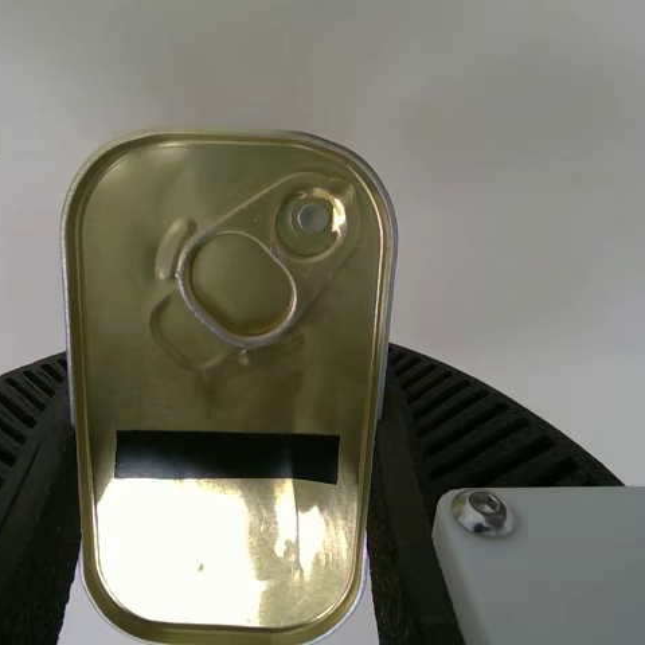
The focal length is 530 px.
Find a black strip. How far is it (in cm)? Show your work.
Pixel: (226, 456)
Endpoints: (116, 454), (337, 459)
Size in the image = √((337 − 116)² + (459 − 454)²) = 221 px
True size ≈ 3.9 cm
Distance = focal length × true size / size in the image = 530 × 3.9 / 221 = 9.4 cm
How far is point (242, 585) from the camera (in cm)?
9.6
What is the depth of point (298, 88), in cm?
21.4
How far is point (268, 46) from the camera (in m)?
0.21
